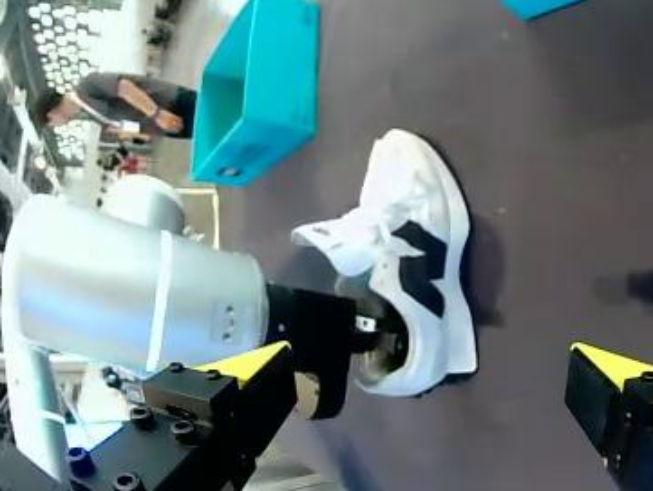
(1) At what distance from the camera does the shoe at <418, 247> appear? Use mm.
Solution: ~367 millimetres
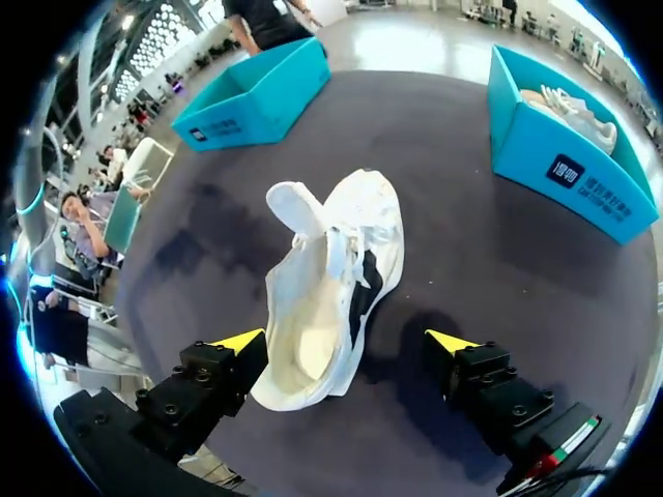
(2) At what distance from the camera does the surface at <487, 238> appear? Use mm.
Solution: ~246 millimetres
